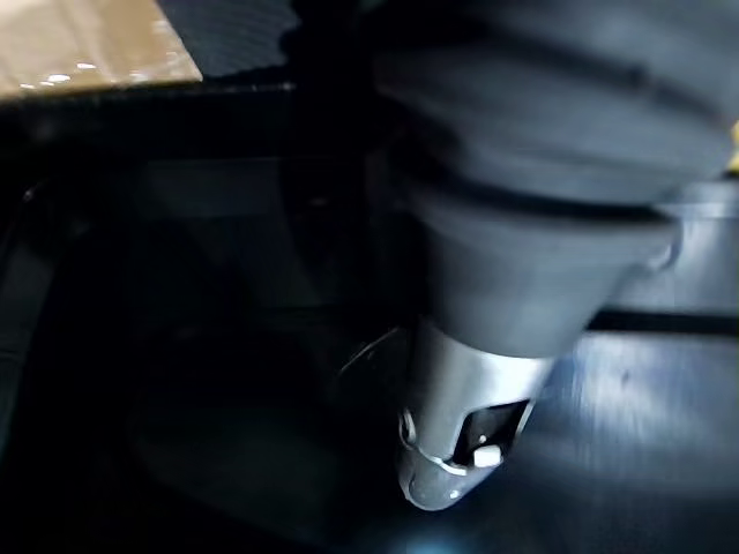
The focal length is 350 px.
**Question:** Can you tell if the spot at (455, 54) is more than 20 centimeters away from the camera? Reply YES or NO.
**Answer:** NO

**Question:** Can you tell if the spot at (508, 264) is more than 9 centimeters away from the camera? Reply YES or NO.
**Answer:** NO

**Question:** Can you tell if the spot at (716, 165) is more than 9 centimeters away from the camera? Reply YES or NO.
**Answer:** NO

